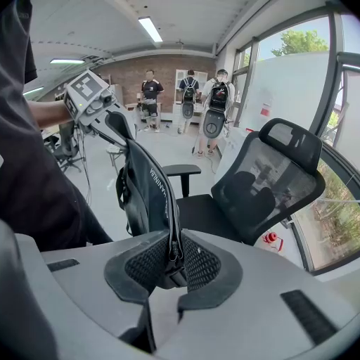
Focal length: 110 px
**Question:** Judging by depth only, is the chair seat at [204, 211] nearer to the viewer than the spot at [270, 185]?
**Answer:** no

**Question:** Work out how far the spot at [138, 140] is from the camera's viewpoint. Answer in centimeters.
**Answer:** 263.8 centimeters

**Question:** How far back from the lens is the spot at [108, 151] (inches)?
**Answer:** 50.0 inches

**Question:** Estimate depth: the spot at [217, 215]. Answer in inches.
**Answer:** 27.4 inches

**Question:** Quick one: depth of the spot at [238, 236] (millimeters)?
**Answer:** 587 millimeters

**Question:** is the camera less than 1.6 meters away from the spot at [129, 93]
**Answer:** no

